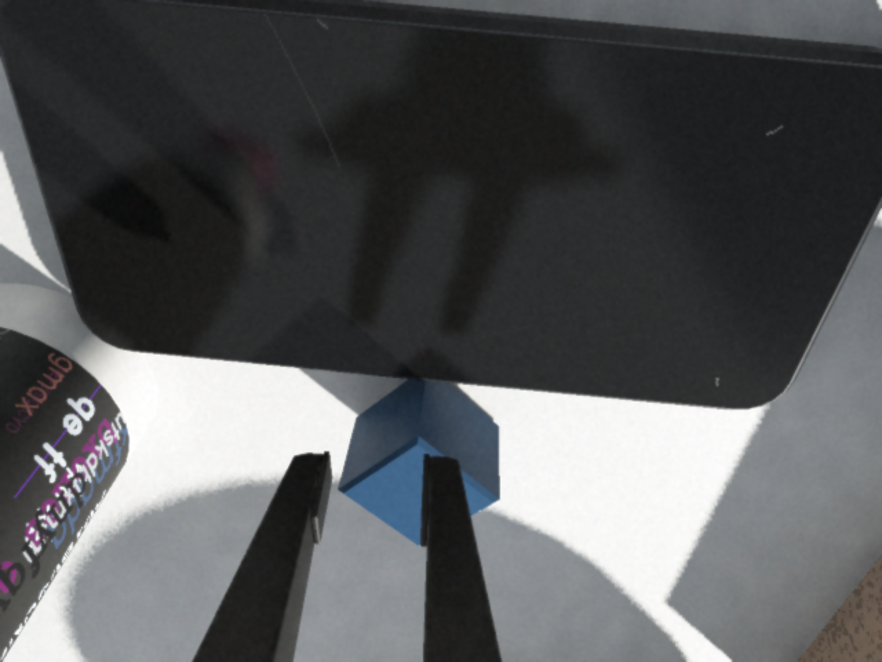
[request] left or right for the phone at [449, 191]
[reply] Right
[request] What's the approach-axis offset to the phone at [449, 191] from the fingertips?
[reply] 2.4 centimeters
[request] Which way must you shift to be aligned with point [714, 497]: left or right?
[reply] Right
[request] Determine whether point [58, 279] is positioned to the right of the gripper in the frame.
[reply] Nope
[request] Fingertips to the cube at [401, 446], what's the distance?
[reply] 1.0 centimeters
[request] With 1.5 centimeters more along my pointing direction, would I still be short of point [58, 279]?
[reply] Yep
